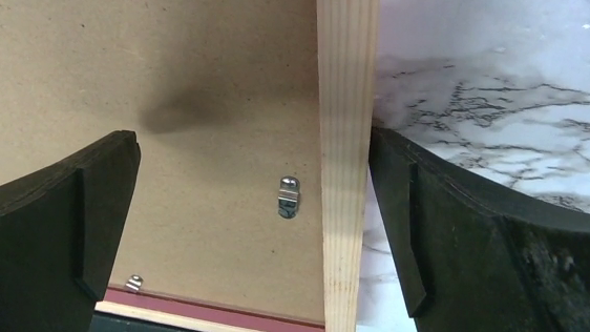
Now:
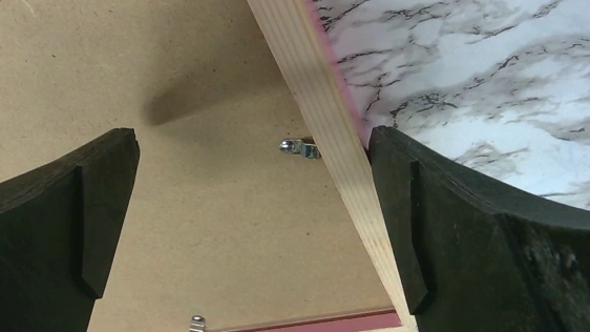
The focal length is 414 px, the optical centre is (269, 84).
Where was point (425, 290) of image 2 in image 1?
on the gripper
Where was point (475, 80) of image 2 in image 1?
out of view
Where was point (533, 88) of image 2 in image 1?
out of view
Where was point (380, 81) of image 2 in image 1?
[522, 173]
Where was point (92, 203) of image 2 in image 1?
on the gripper
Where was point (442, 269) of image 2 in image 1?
on the gripper
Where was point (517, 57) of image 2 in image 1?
out of view
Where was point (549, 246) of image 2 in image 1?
on the gripper
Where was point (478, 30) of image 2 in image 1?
out of view
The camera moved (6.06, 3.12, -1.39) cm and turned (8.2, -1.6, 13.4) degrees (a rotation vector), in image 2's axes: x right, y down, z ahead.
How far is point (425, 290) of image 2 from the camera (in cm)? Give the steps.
Match in image 1: it moves with the camera, so can't triangulate
Depth ≈ 10.0 cm
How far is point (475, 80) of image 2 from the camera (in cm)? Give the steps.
Match in image 1: out of view, so can't triangulate
Depth ≈ 14.9 cm
